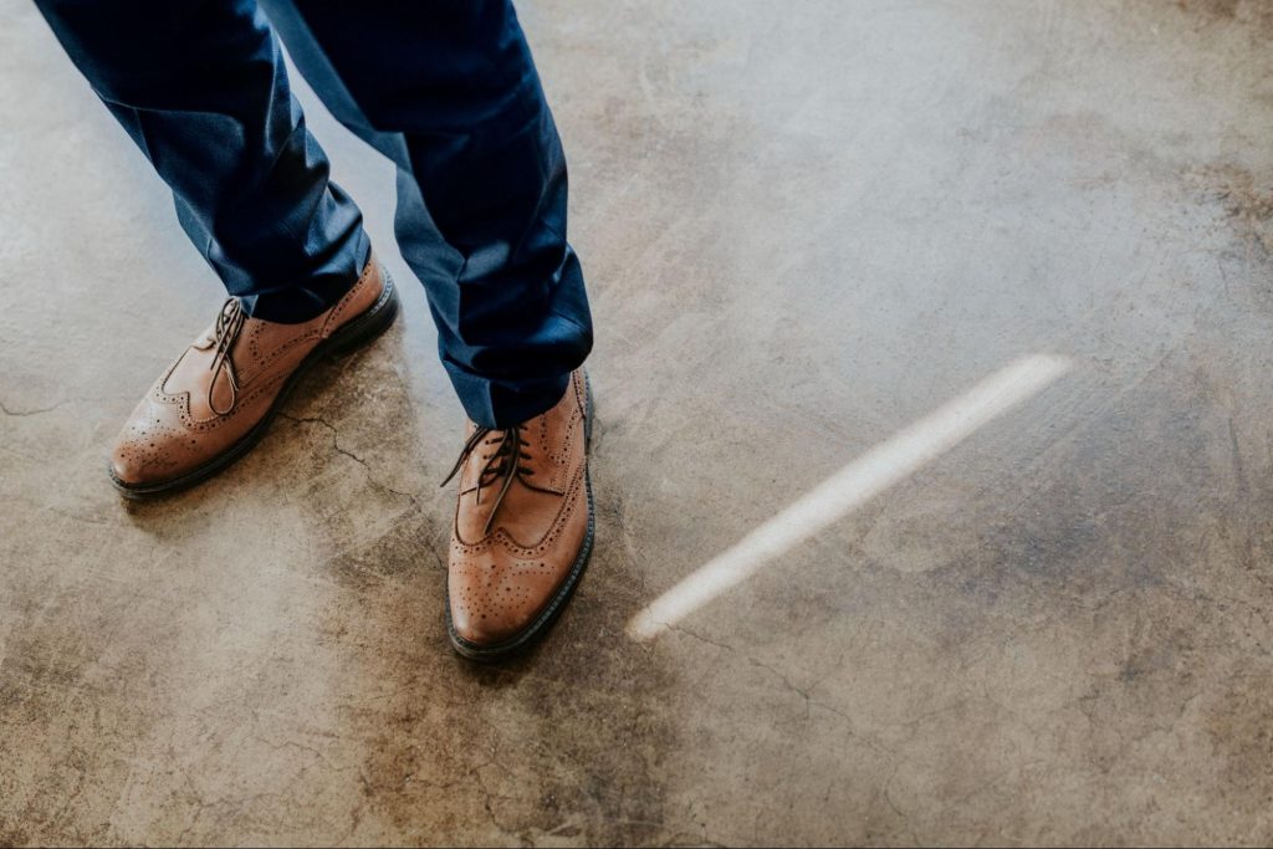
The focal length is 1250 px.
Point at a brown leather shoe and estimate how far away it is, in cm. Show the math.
Location: (521, 527)
Endpoints: (480, 659), (574, 372)
Apparent size = √((574 − 480)² + (659 − 372)²) = 302 px
Real size ≈ 22.2 cm
Depth = focal length × real size / apparent size = 1250 × 22.2 / 302 = 91.9 cm
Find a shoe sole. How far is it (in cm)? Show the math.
Location: (262, 426)
Endpoints: (127, 497), (398, 300)
Apparent size = √((398 − 127)² + (497 − 300)²) = 335 px
Real size ≈ 28.0 cm
Depth = focal length × real size / apparent size = 1250 × 28.0 / 335 = 104.5 cm
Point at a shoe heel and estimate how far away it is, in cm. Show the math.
Location: (368, 321)
Endpoints: (335, 356), (395, 287)
Apparent size = √((395 − 335)² + (356 − 287)²) = 91 px
Real size ≈ 7.7 cm
Depth = focal length × real size / apparent size = 1250 × 7.7 / 91 = 105.8 cm
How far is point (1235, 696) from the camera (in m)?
0.863
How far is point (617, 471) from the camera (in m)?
0.987
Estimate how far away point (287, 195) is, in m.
0.915
